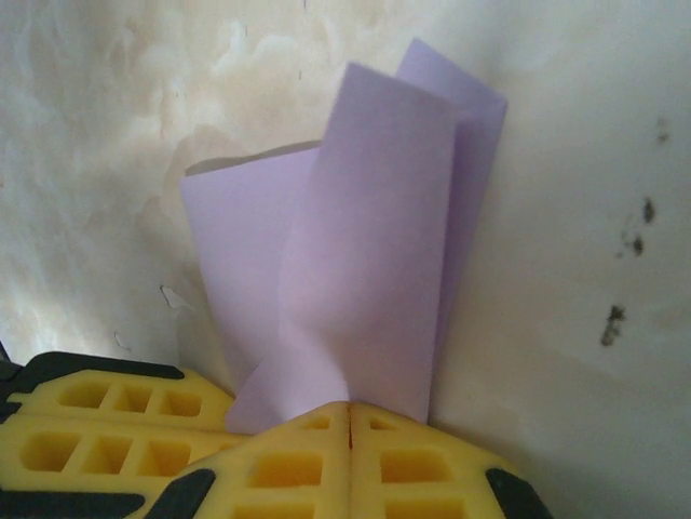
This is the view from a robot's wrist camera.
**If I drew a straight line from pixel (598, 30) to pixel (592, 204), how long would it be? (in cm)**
2.1 cm

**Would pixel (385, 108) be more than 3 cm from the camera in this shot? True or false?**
true

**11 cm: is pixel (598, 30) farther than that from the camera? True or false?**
false

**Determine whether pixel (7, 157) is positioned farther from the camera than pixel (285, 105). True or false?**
true

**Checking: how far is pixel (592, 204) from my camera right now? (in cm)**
5.5 cm

